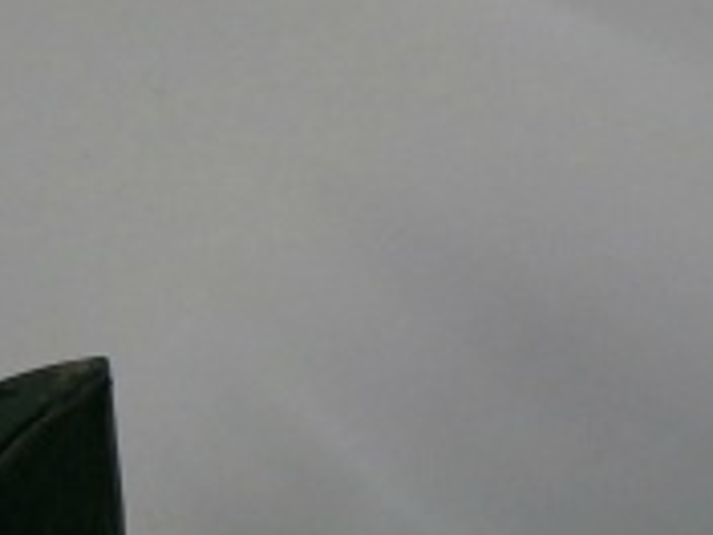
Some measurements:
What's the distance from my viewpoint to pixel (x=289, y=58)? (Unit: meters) Approx. 0.215 meters.
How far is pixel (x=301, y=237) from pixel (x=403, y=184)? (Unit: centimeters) Approx. 2.3 centimeters.
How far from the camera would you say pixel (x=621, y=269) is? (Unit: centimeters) Approx. 15.6 centimeters.
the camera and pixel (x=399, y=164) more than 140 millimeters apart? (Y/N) Y.
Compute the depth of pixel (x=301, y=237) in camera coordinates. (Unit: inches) Approx. 7.0 inches.
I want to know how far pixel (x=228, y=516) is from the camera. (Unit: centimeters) Approx. 14.1 centimeters.
